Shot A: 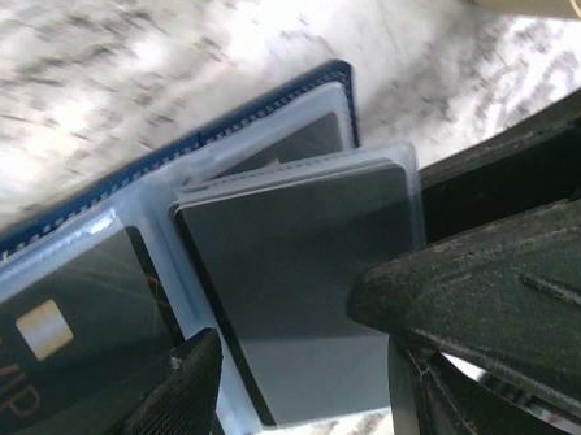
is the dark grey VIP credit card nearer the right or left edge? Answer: Left
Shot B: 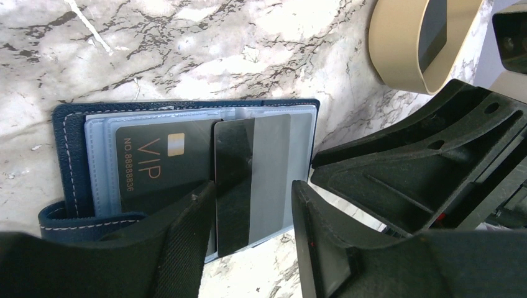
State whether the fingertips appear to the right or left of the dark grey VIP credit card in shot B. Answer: Right
